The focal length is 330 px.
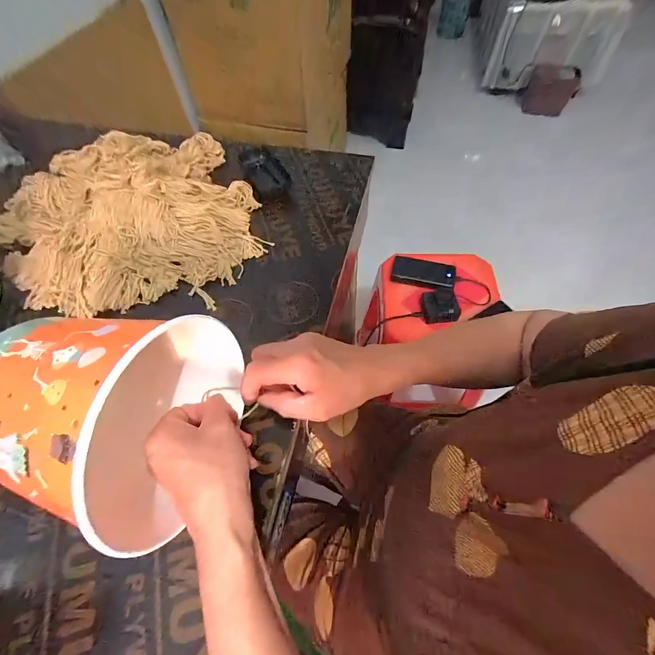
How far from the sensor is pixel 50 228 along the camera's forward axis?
44.0cm

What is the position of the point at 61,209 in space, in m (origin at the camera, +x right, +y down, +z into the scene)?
(-0.359, -0.158, 0.448)

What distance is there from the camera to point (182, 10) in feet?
2.92

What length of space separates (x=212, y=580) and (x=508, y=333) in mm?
360

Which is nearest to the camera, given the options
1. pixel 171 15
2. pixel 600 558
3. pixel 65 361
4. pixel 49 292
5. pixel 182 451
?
pixel 600 558

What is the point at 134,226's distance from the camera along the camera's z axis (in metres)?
0.42

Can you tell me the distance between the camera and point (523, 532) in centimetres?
18.7

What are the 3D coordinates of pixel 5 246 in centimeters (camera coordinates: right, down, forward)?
(-43.5, -10.9, 44.7)

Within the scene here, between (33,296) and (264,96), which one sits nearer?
(33,296)

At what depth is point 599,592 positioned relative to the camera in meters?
0.14

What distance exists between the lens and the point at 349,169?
0.53 m

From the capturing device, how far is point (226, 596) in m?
0.20

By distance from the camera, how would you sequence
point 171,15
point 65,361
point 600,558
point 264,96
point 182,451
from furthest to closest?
1. point 264,96
2. point 171,15
3. point 182,451
4. point 65,361
5. point 600,558

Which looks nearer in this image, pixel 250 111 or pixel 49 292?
pixel 49 292

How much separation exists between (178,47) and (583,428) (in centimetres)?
135.9

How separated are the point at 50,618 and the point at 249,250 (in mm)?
395

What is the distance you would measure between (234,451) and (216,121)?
4.511 feet

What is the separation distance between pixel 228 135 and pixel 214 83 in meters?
0.21

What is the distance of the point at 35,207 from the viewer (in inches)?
17.50

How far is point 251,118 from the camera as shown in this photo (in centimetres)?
121.2

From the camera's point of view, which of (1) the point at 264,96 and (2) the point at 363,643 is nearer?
(2) the point at 363,643

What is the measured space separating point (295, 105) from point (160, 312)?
1.03 m

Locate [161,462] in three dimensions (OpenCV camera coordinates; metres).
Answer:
(-0.121, 0.098, 0.237)
